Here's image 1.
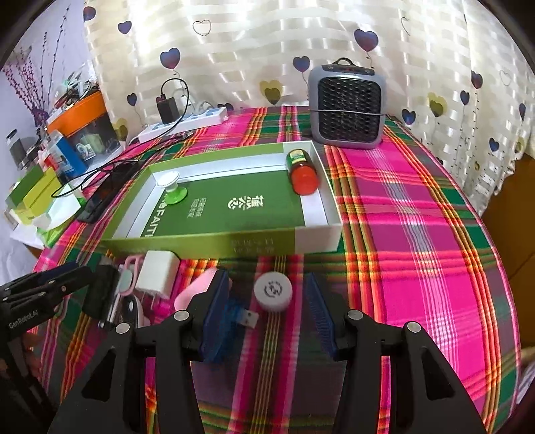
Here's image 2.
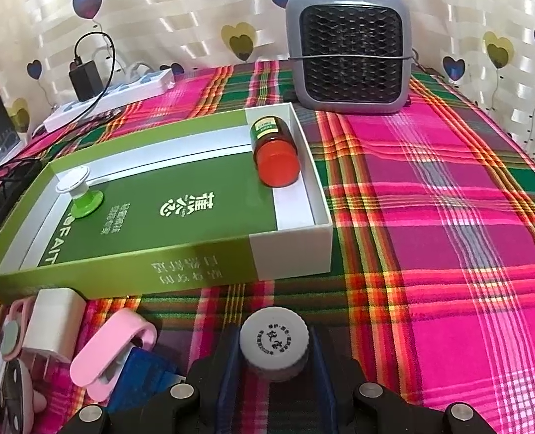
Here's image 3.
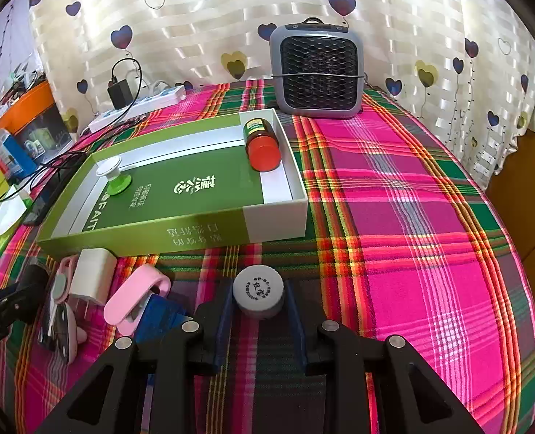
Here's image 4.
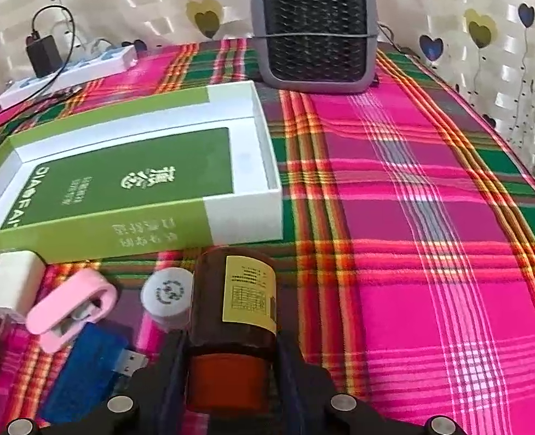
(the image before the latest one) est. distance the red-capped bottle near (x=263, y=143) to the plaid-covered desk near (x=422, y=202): 15 cm.
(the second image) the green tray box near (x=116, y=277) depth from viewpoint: 15 cm.
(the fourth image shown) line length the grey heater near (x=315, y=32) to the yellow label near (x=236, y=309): 27 cm.
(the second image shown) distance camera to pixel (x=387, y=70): 25 cm.
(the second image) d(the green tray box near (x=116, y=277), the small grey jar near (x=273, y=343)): 9 cm.
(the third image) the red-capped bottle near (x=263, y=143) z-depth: 18 cm.
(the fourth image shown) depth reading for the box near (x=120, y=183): 23 cm.
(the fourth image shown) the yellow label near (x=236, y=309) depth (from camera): 10 cm.
